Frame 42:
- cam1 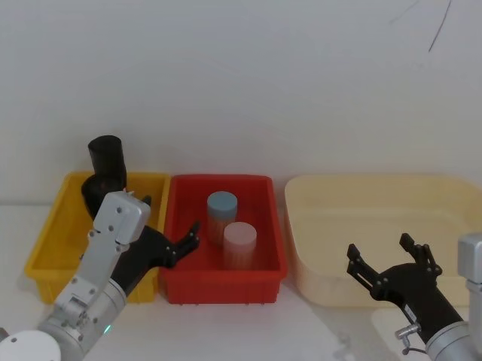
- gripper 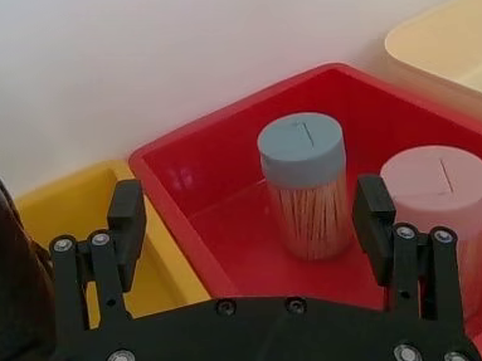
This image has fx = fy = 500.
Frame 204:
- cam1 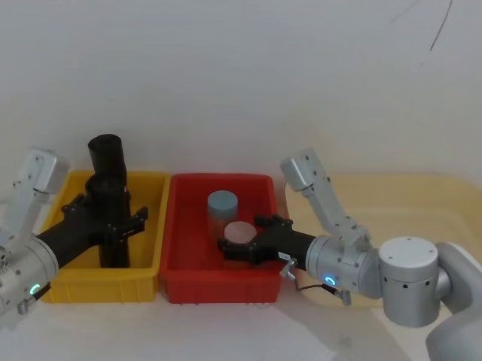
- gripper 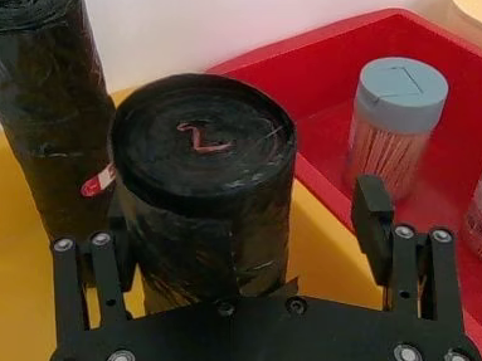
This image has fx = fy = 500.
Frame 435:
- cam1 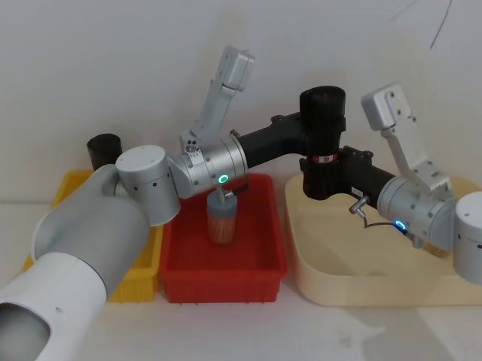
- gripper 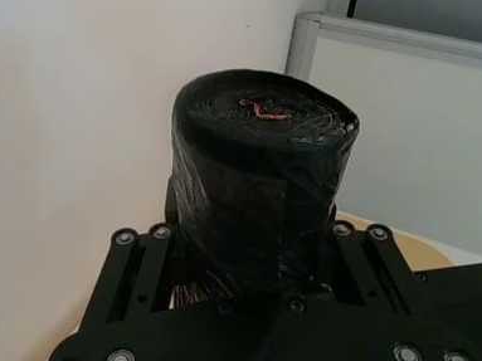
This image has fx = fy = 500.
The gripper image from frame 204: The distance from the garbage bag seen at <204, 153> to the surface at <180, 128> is 2 cm.
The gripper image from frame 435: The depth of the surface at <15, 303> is 29 cm.
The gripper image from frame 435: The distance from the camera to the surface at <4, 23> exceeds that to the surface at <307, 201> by 8 cm.
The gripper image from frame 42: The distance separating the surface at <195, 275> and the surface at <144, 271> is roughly 10 cm.
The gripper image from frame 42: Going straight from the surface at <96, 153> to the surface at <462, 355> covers 28 cm.
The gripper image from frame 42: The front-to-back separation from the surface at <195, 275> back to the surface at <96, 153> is 10 cm.
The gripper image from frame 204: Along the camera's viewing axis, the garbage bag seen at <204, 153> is 13 cm out.
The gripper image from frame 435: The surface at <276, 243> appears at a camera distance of 14 cm.
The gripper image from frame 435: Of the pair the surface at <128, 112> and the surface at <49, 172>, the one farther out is the surface at <128, 112>.
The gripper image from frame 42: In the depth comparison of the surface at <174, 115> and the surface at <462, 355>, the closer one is the surface at <462, 355>.
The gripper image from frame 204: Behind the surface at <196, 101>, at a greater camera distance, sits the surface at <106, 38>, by 13 cm.
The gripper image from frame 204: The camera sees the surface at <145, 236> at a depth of 14 cm.
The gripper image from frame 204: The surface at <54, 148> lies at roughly 21 cm from the camera.
